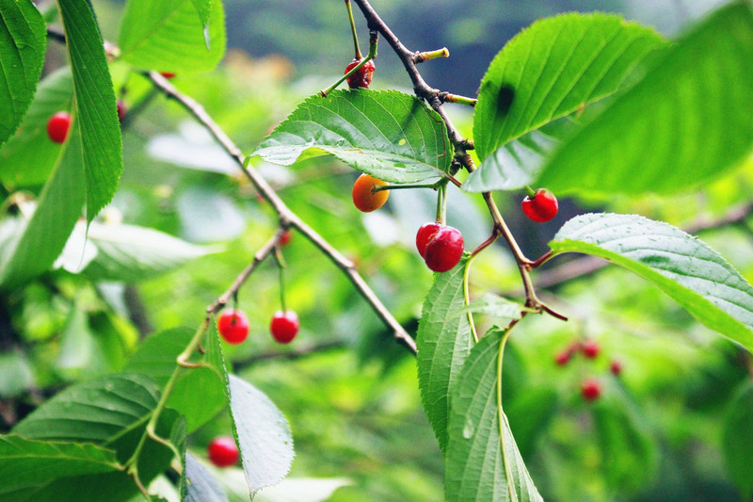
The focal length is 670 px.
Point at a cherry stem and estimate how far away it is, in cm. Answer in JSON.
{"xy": [280, 277], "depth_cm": 22.7}
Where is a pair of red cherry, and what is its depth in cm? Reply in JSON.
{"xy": [240, 326], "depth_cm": 25.0}
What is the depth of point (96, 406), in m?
0.20
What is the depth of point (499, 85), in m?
0.16
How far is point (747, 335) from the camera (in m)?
0.15
